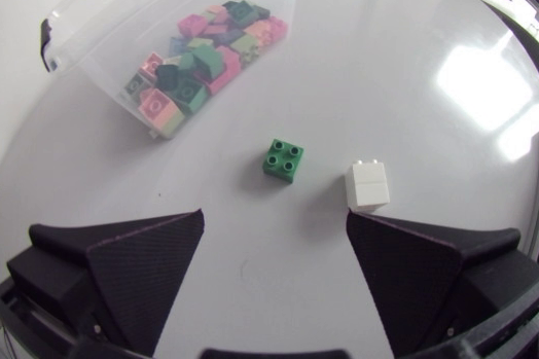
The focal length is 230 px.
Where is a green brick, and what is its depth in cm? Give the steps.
Pixel: (285, 153)
Edges: (276, 176), (288, 143)
Size in the image = sqrt((288 - 276)**2 + (176 - 143)**2) = 35 px
Physical size ~ 3.3 cm
Depth = focal length * physical size / size in the image = 230 * 3.3 / 35 = 21.7 cm
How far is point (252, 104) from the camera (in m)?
0.268
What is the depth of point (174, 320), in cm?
17.9
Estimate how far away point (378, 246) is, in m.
0.077
